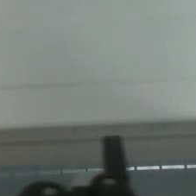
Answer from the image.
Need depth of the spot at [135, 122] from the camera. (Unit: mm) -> 229 mm
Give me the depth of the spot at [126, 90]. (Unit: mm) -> 233 mm
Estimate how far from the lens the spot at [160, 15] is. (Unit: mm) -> 245 mm
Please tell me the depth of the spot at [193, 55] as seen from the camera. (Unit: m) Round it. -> 0.24 m
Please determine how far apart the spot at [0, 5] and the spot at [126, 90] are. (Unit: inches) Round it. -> 3 in
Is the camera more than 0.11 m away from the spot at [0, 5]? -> yes
